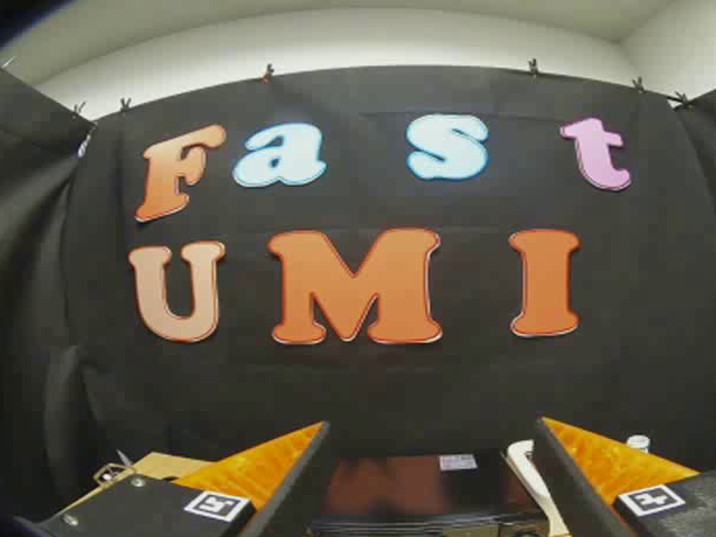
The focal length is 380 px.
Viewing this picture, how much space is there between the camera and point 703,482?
5.2cm

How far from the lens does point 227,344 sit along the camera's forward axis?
0.867 metres

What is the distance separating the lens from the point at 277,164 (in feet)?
2.964

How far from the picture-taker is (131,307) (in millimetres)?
921

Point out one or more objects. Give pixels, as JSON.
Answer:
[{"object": "black toaster oven", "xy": [424, 514]}]

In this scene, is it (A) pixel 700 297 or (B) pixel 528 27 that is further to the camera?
(B) pixel 528 27

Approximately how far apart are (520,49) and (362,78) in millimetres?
1185

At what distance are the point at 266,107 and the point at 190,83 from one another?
0.968 meters

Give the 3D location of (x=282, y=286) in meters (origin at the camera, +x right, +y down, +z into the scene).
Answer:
(-0.175, 0.045, 0.863)

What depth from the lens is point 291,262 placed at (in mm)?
863

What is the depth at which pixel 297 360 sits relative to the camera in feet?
2.759

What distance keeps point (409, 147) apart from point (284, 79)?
436 mm

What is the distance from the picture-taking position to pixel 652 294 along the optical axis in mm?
744

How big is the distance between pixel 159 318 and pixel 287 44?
149.3 centimetres

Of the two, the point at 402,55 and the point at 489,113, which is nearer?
the point at 489,113

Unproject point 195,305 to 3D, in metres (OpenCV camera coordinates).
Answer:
(-0.407, 0.095, 0.888)

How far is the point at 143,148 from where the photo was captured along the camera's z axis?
3.179 feet
